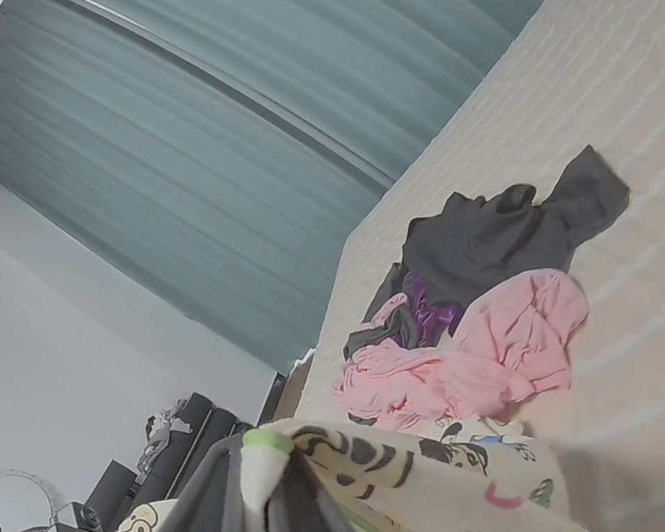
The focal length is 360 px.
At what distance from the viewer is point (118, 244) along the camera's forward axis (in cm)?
217.9

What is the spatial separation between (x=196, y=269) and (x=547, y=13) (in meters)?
2.150

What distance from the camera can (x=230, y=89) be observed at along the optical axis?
5.027ft

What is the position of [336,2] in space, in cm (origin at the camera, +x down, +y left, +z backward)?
(-105.4, -6.4, -128.7)

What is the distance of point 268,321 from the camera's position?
2374 mm

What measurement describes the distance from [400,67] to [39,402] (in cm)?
272.5

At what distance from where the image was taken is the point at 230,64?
1.457 metres

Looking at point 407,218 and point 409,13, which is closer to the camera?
point 407,218

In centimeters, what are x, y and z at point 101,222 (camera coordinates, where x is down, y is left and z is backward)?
(-28.8, 152.9, -210.0)

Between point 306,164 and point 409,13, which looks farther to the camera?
point 306,164

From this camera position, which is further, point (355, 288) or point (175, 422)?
point (175, 422)

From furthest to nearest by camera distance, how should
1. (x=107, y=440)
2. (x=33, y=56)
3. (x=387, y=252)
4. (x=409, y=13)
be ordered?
1. (x=107, y=440)
2. (x=33, y=56)
3. (x=409, y=13)
4. (x=387, y=252)

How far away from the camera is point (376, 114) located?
5.037 feet

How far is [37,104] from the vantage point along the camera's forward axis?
64.63 inches

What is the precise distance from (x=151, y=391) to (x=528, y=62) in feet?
8.720

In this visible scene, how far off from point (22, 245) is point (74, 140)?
86.9 cm

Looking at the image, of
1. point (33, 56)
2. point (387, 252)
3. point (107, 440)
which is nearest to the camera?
point (387, 252)

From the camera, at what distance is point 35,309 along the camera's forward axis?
2.034 meters

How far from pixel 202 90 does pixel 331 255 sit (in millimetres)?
1082

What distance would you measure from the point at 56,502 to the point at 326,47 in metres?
2.756

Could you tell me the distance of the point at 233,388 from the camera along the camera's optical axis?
232.9 centimetres

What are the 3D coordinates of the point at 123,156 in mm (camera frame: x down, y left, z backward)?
(-633, 1176, -1805)

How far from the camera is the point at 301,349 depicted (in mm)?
2483
